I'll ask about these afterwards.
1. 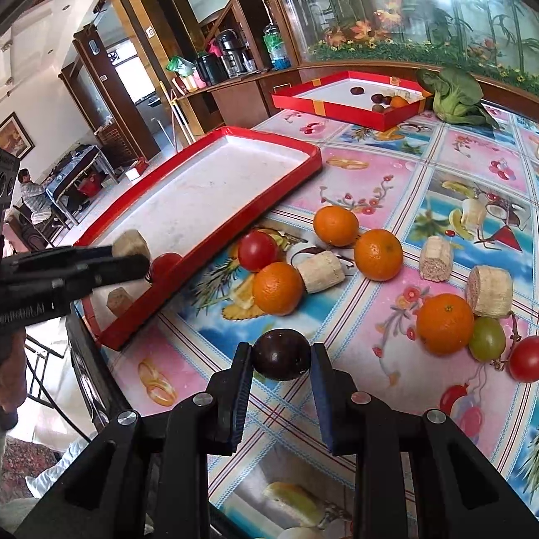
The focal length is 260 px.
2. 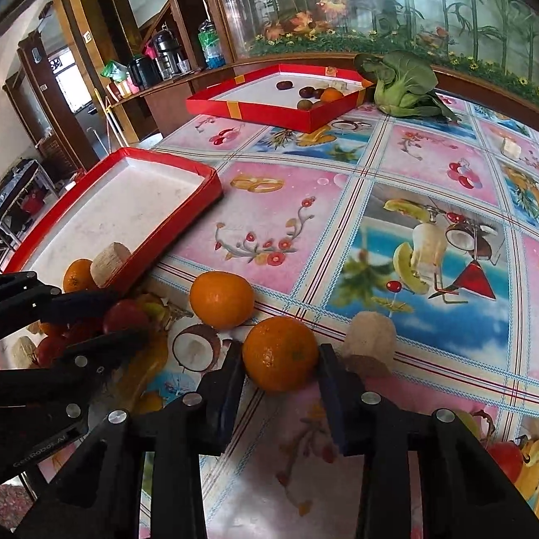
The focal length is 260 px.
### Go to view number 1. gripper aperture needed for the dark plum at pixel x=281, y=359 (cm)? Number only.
2.6

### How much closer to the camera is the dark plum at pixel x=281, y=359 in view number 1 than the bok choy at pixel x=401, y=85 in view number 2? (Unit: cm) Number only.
12.3

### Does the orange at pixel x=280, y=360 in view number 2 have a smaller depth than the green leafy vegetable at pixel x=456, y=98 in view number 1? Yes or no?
Yes

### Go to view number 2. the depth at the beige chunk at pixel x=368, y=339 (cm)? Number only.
10.7

